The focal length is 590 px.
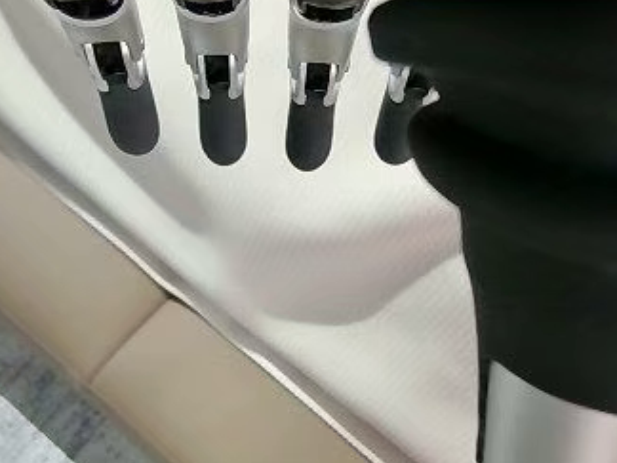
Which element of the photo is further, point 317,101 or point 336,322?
point 336,322

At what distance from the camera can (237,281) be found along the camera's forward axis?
33.6 centimetres

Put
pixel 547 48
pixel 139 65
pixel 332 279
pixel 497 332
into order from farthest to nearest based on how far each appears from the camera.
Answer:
pixel 332 279 > pixel 139 65 > pixel 497 332 > pixel 547 48

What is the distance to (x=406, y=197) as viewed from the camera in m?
0.279

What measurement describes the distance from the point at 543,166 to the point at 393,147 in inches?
4.46

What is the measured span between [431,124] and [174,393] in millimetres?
335

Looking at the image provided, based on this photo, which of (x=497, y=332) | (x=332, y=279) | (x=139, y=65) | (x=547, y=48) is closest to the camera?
(x=547, y=48)

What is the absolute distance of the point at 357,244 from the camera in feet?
0.957

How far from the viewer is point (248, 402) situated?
0.363m

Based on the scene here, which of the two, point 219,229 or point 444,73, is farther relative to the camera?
point 219,229

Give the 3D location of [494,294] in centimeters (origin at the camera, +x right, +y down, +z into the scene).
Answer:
(2.0, 0.7, 6.7)

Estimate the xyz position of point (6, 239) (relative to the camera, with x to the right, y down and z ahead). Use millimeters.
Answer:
(-204, 5, 390)

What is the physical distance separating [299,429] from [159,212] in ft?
0.516

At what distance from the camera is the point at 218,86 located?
0.557 feet

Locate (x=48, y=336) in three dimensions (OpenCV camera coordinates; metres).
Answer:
(-0.171, 0.069, 0.378)

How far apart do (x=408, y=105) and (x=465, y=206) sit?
0.087 metres

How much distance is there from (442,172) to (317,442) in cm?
32.0

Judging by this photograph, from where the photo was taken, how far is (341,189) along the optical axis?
0.933ft

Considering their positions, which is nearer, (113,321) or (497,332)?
(497,332)

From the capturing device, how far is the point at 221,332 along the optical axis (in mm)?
374

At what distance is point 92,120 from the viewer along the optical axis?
13.79 inches

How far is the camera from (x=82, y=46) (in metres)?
0.135

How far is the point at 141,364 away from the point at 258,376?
76mm
